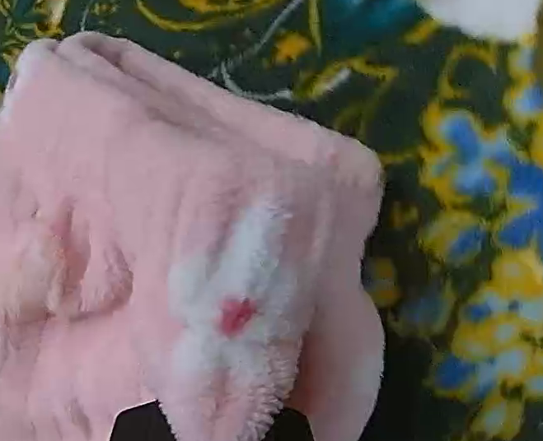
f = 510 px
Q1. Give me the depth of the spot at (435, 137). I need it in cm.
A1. 15.8 cm.

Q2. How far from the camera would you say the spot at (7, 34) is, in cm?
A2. The spot at (7, 34) sits about 27.0 cm away.

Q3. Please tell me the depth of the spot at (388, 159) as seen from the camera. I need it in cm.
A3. The camera is 16.5 cm from the spot at (388, 159).

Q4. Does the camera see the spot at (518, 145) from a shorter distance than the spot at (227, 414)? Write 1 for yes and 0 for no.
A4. 0

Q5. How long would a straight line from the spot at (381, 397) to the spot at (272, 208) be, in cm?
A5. About 9.5 cm, straight-line.

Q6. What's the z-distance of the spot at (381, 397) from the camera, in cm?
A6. Approximately 16.1 cm.

